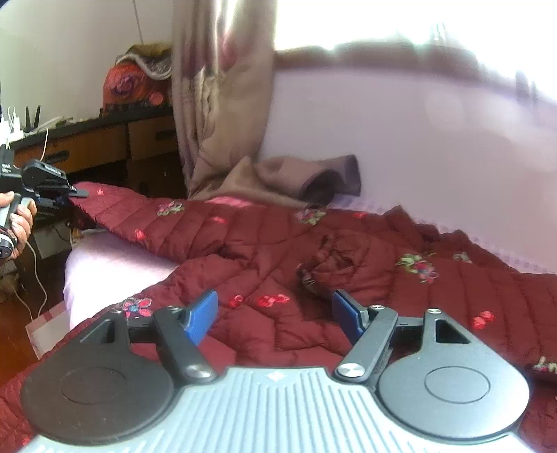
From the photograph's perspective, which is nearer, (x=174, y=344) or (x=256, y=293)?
(x=174, y=344)

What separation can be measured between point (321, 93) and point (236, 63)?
0.897ft

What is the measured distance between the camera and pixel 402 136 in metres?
0.532

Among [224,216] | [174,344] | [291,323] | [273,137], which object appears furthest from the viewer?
[273,137]

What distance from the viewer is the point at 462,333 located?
0.219 ft

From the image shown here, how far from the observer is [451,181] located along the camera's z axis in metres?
0.494

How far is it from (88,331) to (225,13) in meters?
0.854

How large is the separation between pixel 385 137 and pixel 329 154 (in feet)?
0.515

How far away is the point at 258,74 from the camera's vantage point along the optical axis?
2.161 feet

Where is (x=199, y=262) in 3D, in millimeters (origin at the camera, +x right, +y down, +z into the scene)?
(-91, 32, 305)

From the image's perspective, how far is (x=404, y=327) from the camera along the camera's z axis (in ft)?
0.263

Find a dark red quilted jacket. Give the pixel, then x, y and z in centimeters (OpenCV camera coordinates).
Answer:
[264,251], at (-1.5, 2.0, 34.5)

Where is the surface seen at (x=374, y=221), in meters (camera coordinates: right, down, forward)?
(0.177, -0.026, 0.450)

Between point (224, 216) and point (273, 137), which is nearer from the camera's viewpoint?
point (224, 216)

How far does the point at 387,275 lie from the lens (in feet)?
0.851

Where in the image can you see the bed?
[115, 258]

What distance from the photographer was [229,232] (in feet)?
1.245

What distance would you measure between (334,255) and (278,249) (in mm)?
99

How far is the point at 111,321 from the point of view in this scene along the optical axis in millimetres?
74

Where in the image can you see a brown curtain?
(222, 104)
